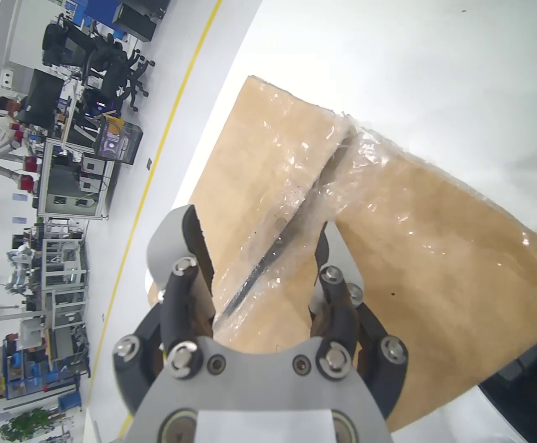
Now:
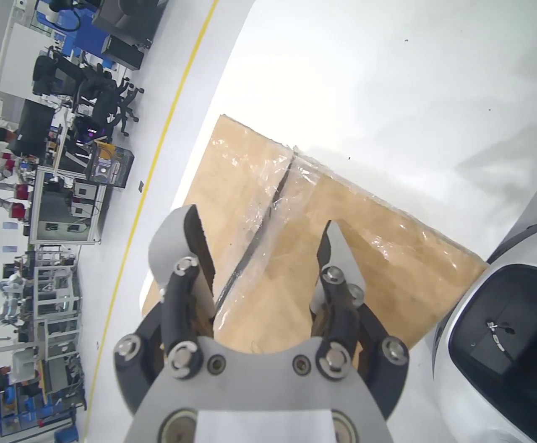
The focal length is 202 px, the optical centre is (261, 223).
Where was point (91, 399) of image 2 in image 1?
[95, 368]
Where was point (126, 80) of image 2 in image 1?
[136, 52]
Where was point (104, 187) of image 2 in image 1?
[112, 163]
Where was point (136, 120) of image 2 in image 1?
[145, 94]
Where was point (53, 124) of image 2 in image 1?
[62, 96]
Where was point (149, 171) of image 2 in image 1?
[157, 148]
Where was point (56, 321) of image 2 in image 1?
[63, 292]
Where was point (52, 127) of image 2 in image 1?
[61, 99]
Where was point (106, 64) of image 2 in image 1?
[117, 35]
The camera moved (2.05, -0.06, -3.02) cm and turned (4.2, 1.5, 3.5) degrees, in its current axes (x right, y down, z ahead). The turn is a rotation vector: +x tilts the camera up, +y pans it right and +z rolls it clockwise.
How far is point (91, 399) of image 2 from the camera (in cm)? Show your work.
Same point in image 1: (95, 368)
Lens distortion: too large to triangulate
Depth ≈ 319.7 cm
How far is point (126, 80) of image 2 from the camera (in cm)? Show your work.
Same point in image 1: (136, 52)
Lens distortion: too large to triangulate
Depth ≈ 298.8 cm
